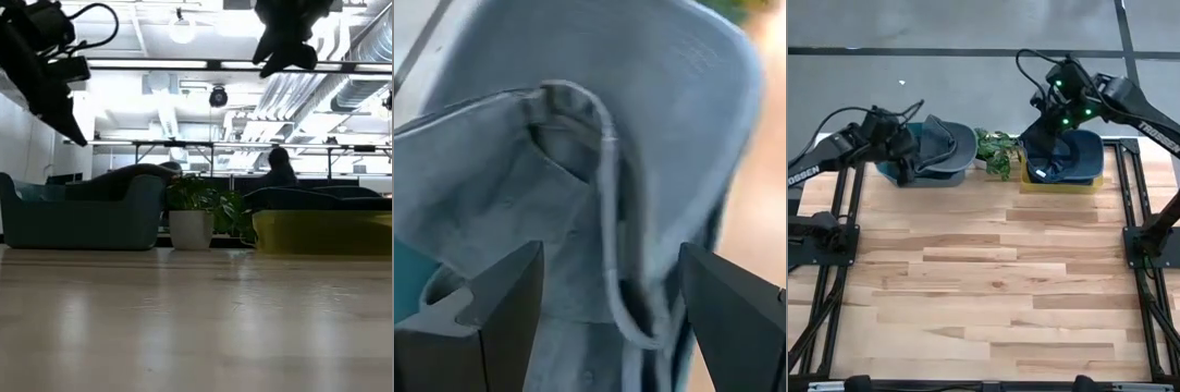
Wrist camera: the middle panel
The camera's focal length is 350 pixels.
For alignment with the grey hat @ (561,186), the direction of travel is left.
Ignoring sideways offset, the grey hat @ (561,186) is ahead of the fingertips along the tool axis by 12.8 centimeters.
